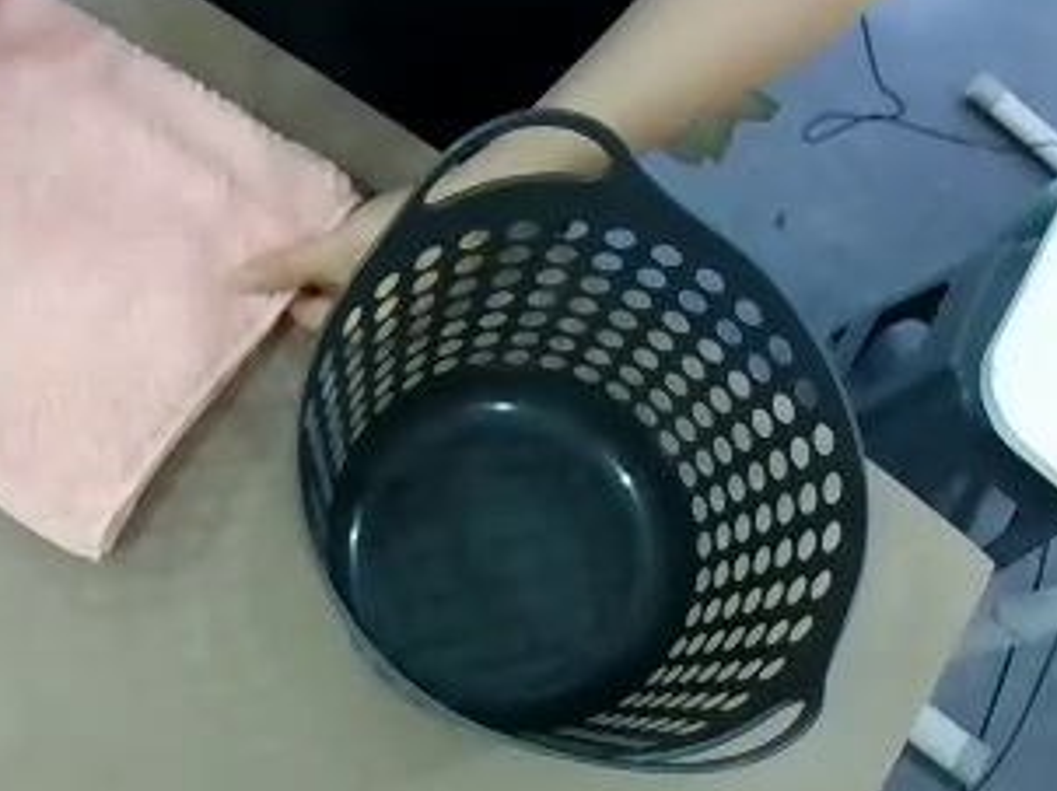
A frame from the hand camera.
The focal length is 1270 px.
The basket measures 25.9 cm across.
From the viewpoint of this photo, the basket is 71.0 cm away.
